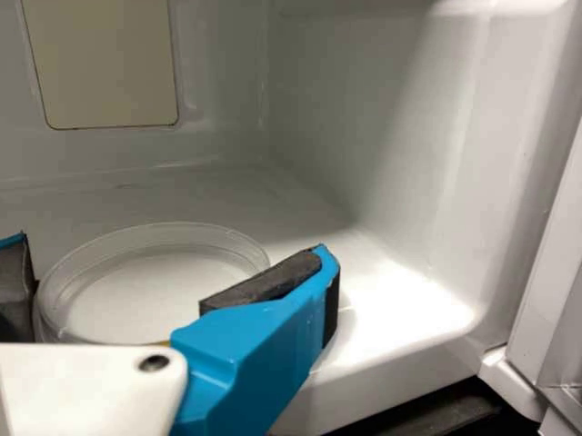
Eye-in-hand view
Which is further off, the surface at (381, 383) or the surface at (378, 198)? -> The surface at (378, 198).
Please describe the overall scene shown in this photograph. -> The photograph looks into a white, box-like compartment with smooth walls and a beige panel on the back wall. A shallow, round, transparent dish rests on the compartment floor, between the dark-padded fingers of a gripper. Light falls across the floor and wall on the right side.
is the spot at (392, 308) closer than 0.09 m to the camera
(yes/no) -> No.
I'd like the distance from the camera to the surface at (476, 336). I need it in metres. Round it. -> 0.20 m.
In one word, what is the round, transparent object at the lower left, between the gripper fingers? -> Dish
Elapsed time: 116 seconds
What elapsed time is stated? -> 116 seconds
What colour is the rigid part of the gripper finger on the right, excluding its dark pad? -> Bright blue
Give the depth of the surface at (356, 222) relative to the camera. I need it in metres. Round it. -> 0.30 m.
